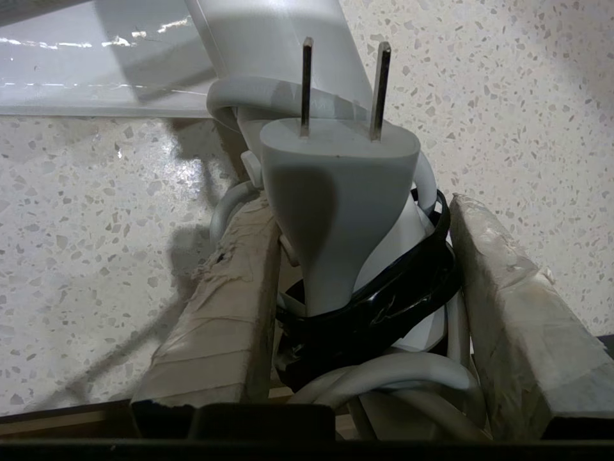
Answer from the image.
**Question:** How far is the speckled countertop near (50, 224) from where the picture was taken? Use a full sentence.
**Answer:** In camera coordinates, the speckled countertop near (50, 224) has a depth of 7.0 inches.

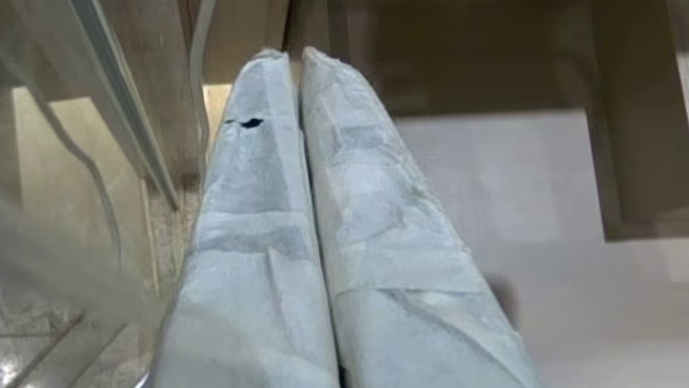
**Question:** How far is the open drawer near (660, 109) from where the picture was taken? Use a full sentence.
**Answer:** In camera coordinates, the open drawer near (660, 109) has a depth of 20.4 inches.

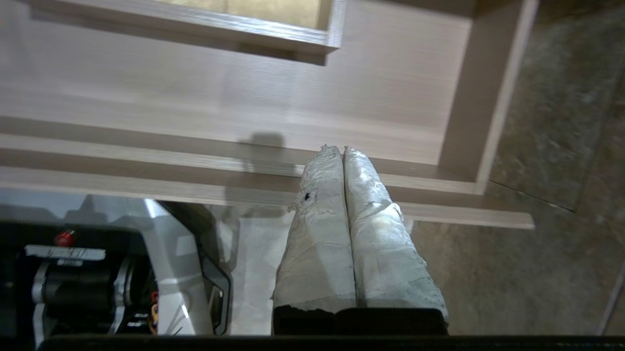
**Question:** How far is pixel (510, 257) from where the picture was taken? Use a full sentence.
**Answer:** In camera coordinates, pixel (510, 257) has a depth of 21.1 inches.

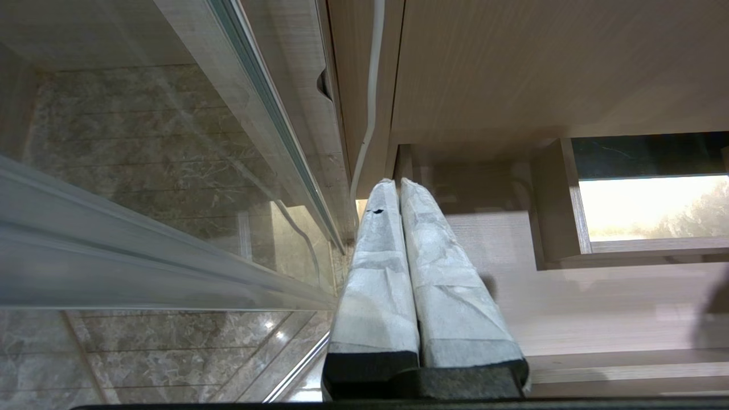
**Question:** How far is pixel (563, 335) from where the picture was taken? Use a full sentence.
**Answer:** In camera coordinates, pixel (563, 335) has a depth of 20.9 inches.

